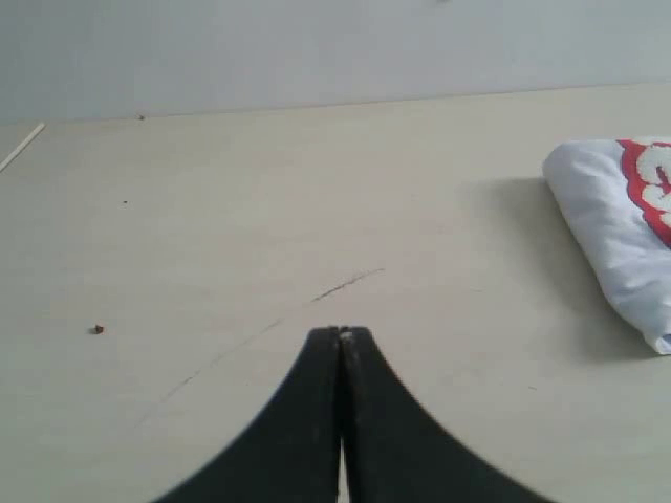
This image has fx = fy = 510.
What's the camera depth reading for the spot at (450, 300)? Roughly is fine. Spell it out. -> Thirty-seven centimetres.
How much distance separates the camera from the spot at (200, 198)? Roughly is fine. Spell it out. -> Fifty centimetres.
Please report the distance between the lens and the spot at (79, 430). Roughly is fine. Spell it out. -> Thirty-one centimetres.
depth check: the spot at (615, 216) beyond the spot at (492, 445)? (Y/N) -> Y.
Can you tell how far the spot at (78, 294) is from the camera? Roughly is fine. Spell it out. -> Forty centimetres.
